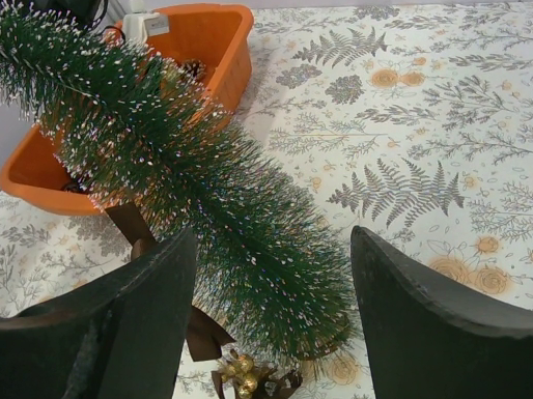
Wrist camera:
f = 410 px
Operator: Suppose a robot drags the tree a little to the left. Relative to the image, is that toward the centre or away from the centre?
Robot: away from the centre
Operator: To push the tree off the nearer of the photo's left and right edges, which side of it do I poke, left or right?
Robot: right
